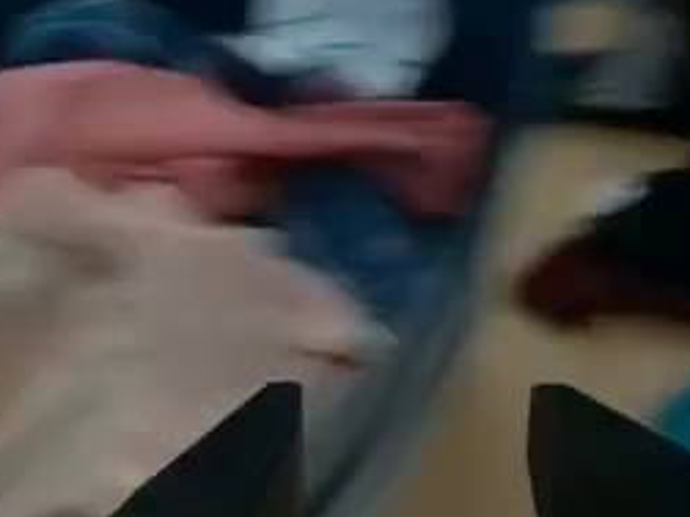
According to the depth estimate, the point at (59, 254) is 28.5 cm from the camera.
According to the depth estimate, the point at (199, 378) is 26.3 cm from the camera.
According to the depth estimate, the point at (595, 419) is 9.4 cm from the camera.
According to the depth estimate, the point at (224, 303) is 27.7 cm from the camera.
